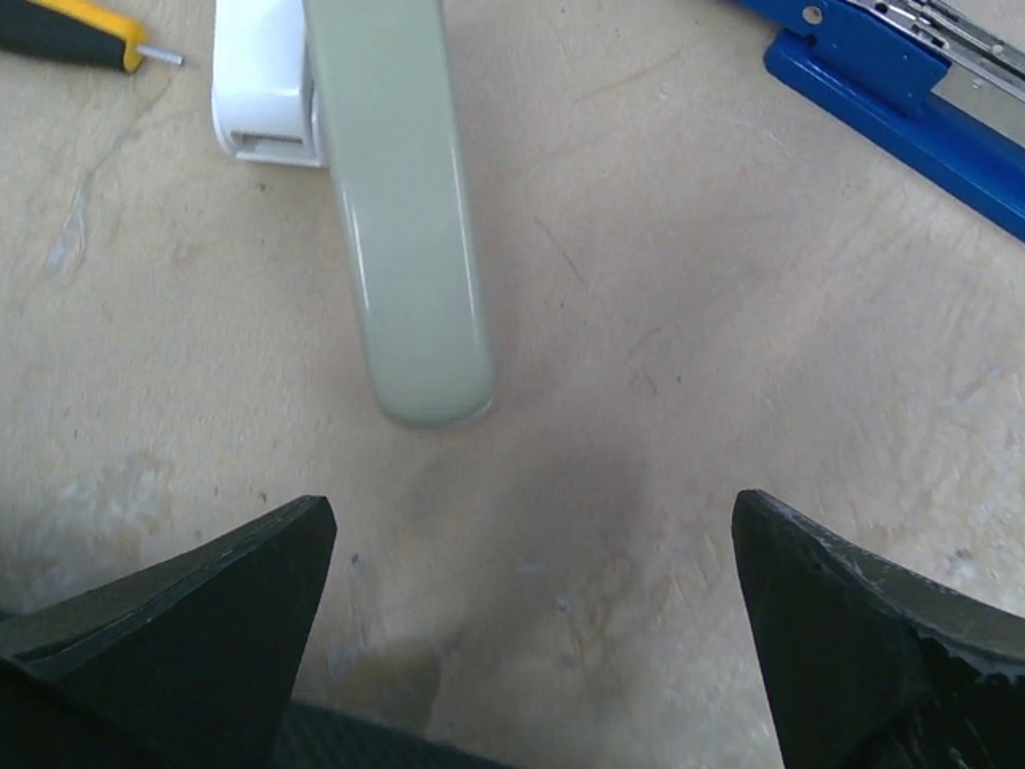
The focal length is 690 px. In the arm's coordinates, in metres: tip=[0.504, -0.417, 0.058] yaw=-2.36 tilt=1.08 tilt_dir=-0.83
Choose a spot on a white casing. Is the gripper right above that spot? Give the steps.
White casing: pixel (263, 100)
Going straight down, the gripper lands at: (528, 518)
Error right in the image ~ -0.068 m
Error up in the image ~ 0.097 m
Image right, in the arm's axes = (cos(yaw), sin(yaw)) = (cos(-2.36), sin(-2.36)) = (-0.710, -0.704)
Image up, in the arm's axes = (-sin(yaw), cos(yaw)) = (0.704, -0.710)
Move = error right * image right + error up * image up = -0.068 * (-0.710, -0.704) + 0.097 * (0.704, -0.710) = (0.117, -0.021) m
New position = tip + move = (0.504, -0.417) + (0.117, -0.021) = (0.621, -0.438) m
Distance to move = sqrt(0.117**2 + (-0.021)**2) = 0.119 m
Lined up (within 0.02 m)? 0.119 >= 0.02, so no
